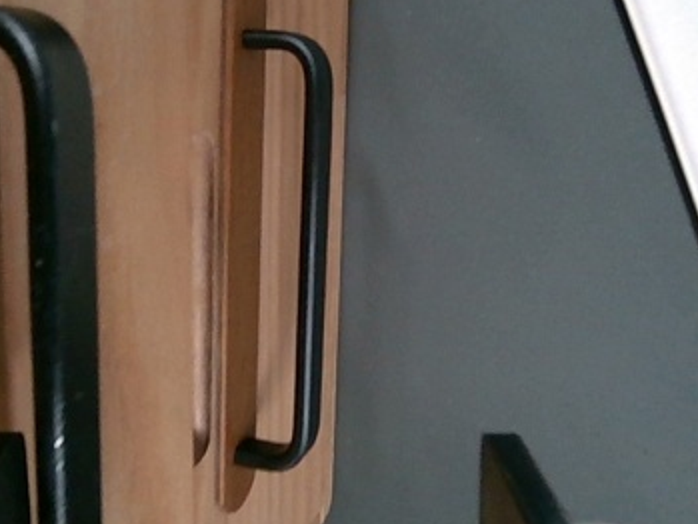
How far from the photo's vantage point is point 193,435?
26.8 centimetres

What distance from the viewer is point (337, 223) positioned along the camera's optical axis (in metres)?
0.415

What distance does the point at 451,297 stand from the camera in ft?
1.362

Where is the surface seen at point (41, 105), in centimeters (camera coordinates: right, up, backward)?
(-5.2, 2.6, -12.5)

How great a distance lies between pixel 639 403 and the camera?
397mm

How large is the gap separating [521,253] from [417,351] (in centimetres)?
7.9

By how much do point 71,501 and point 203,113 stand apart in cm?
13.8

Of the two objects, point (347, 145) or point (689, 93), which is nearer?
point (689, 93)

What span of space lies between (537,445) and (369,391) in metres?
0.092

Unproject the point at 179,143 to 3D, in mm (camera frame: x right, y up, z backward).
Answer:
(-52, 37, -232)

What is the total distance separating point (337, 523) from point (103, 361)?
0.293 metres

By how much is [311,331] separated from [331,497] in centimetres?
19.9

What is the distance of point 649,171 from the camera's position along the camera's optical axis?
0.371 m

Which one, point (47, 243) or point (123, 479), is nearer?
point (47, 243)

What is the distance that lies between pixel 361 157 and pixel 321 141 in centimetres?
13.8

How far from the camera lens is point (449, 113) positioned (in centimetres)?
39.4

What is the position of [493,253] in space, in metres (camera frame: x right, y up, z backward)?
(0.073, 0.005, -0.403)

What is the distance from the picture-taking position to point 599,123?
372 millimetres

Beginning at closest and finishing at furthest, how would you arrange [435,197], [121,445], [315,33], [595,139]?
[121,445]
[315,33]
[595,139]
[435,197]

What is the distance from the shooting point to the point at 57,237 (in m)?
0.130

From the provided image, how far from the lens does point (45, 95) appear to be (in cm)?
12.5

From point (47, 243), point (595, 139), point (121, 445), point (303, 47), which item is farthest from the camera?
point (595, 139)

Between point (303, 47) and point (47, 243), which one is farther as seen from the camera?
point (303, 47)
